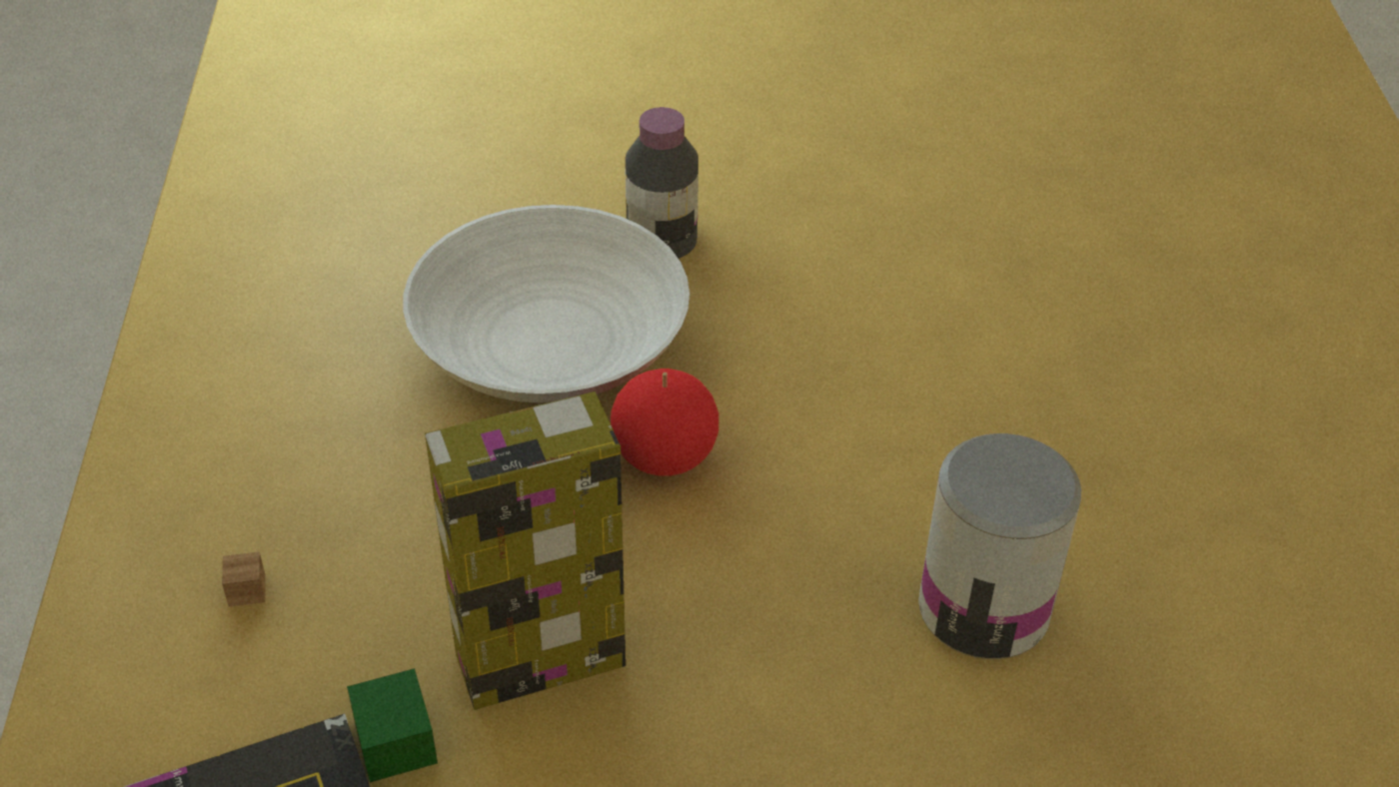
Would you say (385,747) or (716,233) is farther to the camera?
(716,233)

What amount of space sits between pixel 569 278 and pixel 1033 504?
40.3 centimetres

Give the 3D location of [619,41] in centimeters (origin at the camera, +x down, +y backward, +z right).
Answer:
(-28.4, -137.7, -6.5)

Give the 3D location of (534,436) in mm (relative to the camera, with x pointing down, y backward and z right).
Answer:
(21, -816, -79)

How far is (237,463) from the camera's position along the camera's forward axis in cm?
104.0

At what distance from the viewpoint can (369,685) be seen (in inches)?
34.96

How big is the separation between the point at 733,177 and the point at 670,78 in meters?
0.135

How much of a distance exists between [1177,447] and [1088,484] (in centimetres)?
6.8

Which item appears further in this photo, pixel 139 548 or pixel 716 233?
pixel 716 233

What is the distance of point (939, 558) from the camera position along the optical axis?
912mm

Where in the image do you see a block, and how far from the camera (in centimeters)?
[244,579], 95.0 centimeters

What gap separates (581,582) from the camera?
873 mm

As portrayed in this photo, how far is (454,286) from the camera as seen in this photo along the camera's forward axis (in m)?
1.131

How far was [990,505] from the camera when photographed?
87.7 cm

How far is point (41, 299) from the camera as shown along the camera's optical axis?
2148 millimetres

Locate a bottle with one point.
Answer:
(664, 180)

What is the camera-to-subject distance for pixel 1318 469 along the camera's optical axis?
1050 millimetres

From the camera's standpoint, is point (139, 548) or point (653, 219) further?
point (653, 219)

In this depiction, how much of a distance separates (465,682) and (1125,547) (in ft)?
1.281
